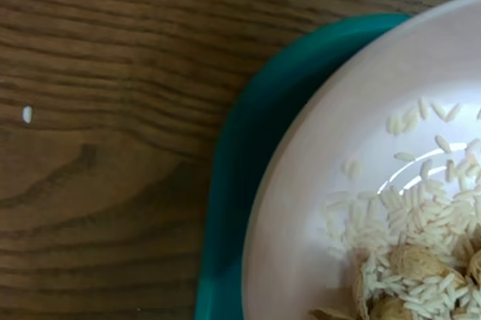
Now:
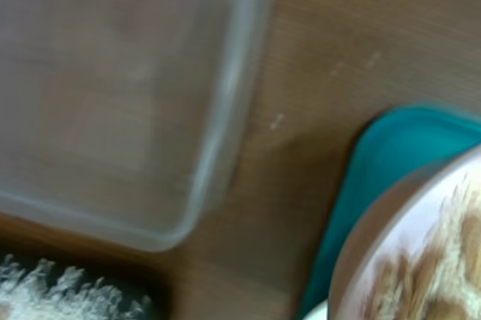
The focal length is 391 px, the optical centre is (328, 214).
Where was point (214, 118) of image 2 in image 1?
out of view
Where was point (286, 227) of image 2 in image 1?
out of view
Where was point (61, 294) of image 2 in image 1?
out of view
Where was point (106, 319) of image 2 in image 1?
out of view
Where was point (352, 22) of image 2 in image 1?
out of view
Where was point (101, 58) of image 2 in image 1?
out of view
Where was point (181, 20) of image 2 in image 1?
out of view
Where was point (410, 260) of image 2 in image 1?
moved
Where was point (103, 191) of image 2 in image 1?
out of view
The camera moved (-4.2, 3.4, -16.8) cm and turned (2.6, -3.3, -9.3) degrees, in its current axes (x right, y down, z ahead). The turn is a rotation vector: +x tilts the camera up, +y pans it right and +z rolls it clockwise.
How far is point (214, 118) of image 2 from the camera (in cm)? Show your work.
In image 1: out of view, so can't triangulate
Depth by eye: about 29.3 cm
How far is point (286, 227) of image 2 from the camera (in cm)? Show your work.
In image 1: out of view, so can't triangulate
Depth by eye: about 30.5 cm
